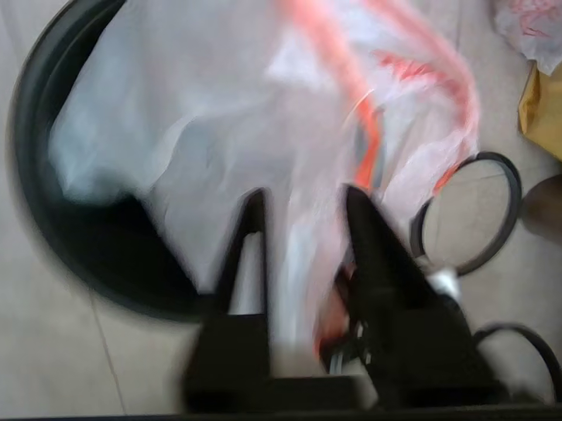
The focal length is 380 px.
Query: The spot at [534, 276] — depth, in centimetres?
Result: I'd estimate 91.0 cm.
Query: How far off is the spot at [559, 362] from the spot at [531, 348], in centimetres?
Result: That's roughly 16.6 cm.
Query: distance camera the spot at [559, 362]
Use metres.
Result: Close to 1.086 m.
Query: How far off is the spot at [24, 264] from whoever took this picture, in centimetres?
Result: Around 49.1 cm.
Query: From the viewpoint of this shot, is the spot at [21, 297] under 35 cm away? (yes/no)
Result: no
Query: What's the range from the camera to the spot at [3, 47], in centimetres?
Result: The spot at [3, 47] sits about 40.2 cm away.
